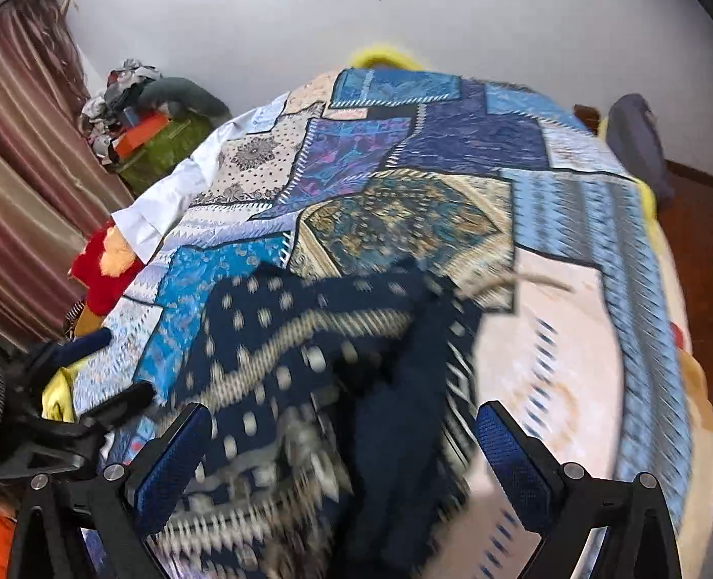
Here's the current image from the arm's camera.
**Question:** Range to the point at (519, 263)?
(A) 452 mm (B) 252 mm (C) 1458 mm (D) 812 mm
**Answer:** (B)

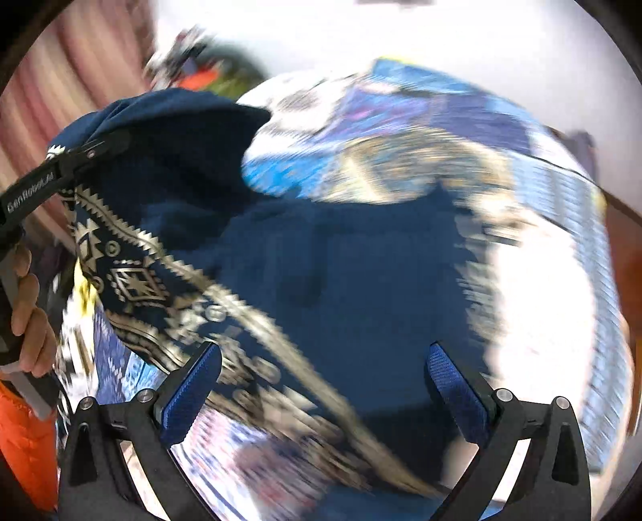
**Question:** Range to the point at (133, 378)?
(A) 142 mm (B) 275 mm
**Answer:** (B)

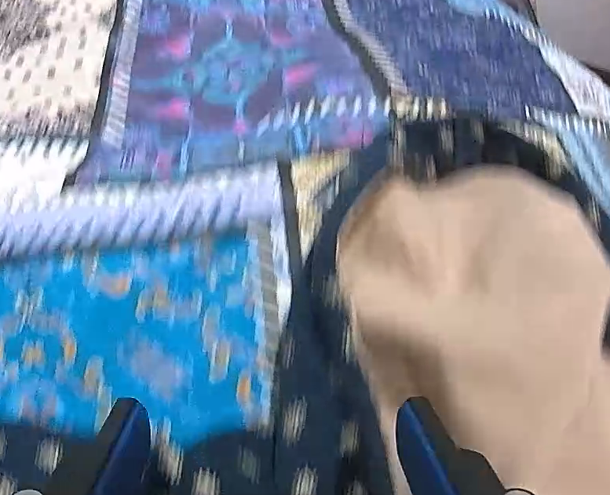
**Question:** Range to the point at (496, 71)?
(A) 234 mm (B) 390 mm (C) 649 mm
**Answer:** (B)

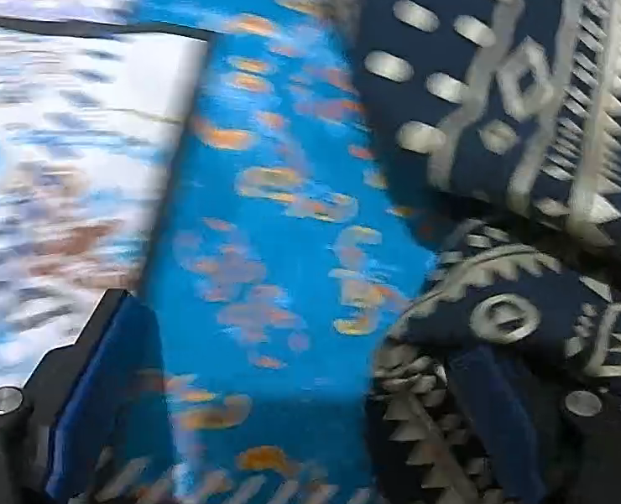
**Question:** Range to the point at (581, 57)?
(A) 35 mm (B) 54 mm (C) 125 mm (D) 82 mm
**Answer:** (C)

